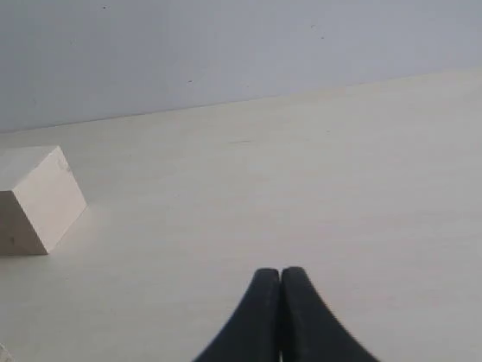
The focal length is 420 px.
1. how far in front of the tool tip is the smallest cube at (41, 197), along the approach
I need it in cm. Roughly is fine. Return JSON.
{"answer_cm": 29}
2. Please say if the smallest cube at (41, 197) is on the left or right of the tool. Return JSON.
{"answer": "left"}
